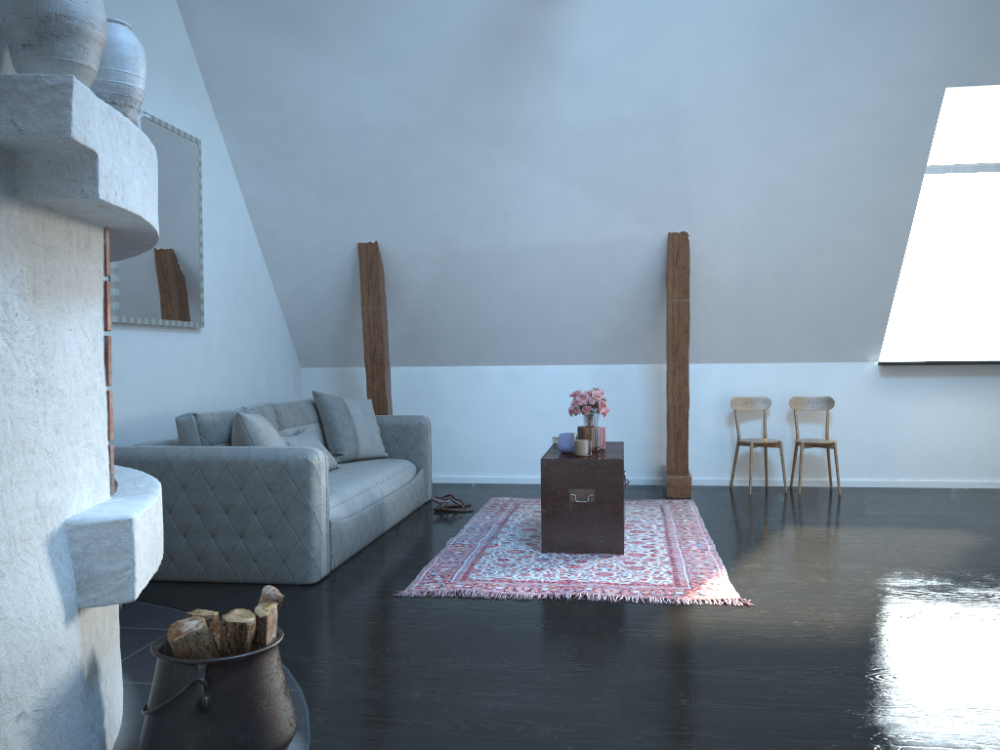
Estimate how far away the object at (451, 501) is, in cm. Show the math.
Edges: (433, 504), (470, 504)
True span ≈ 25.7 cm
Span in pixels = 470 − 433 = 37 px
Focal length ≈ 870 px
Distance = focal length × true span ÷ span in pixels = 870 × 25.7 ÷ 37 = 604.3 cm
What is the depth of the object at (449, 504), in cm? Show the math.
Edges: (432, 504), (470, 504)
True span ≈ 25.1 cm
Span in pixels = 470 − 432 = 38 px
Distance = focal length × true span ÷ span in pixels = 870 × 25.1 ÷ 38 = 574.7 cm
